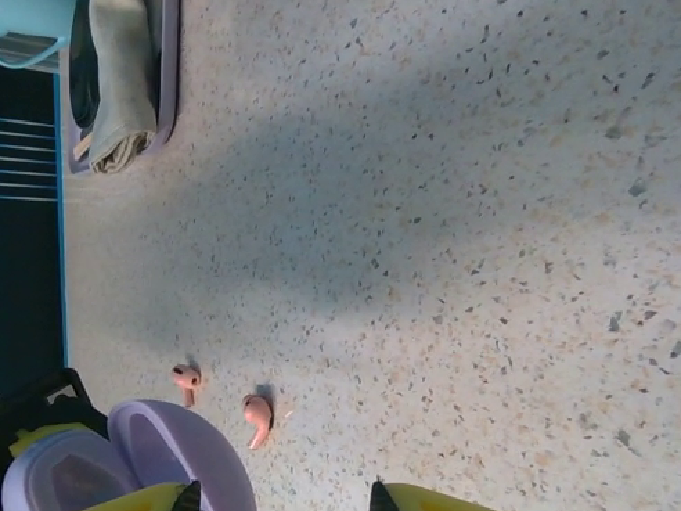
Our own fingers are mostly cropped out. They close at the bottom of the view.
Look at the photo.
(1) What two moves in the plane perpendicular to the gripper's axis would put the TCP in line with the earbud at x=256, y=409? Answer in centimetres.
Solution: 1.3 cm to the left, then 11.0 cm down
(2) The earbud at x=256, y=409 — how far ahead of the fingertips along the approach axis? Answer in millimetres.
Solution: 175 mm
